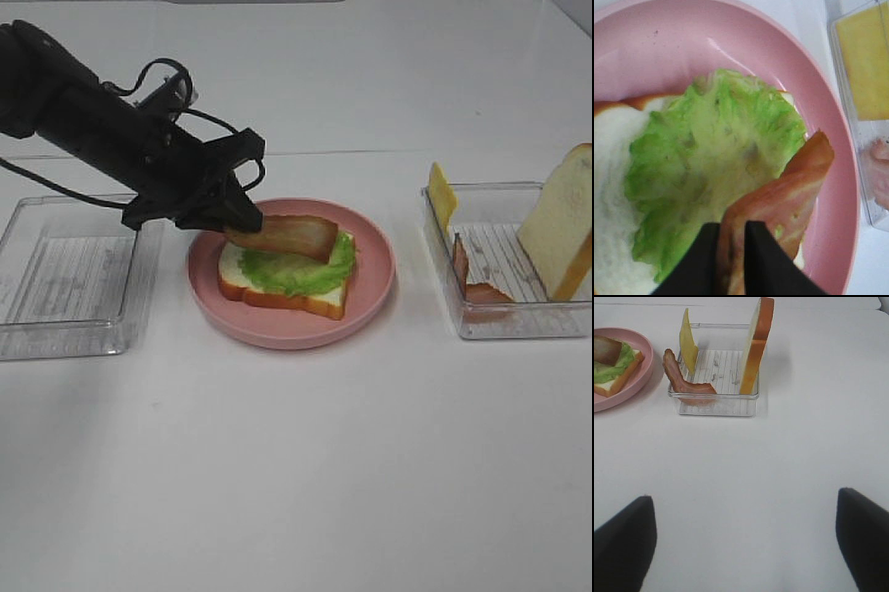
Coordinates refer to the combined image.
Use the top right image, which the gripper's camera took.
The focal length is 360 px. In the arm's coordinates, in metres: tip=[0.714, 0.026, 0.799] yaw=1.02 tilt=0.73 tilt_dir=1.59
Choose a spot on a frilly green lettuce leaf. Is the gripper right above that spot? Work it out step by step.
Frilly green lettuce leaf: at (711, 155)
Going straight down, the gripper lands at: (670, 226)
Gap right in the picture ≈ 0.021 m
Gap up in the picture ≈ 0.031 m
Picture right, in the arm's axes = (cos(yaw), sin(yaw)) = (cos(1.02), sin(1.02)) = (0.523, 0.852)
Picture up, in the arm's axes = (-sin(yaw), cos(yaw)) = (-0.852, 0.523)
Move = gap right · picture right + gap up · picture up = 0.021 · (0.523, 0.852) + 0.031 · (-0.852, 0.523) = (-0.015, 0.034) m
Goal = tip + move = (0.714, 0.026) + (-0.015, 0.034) = (0.699, 0.060) m
Distance to move = √((-0.015)² + 0.034²) = 0.037 m
Lined up (within 0.02 m)? 0.037 ≥ 0.02, so no
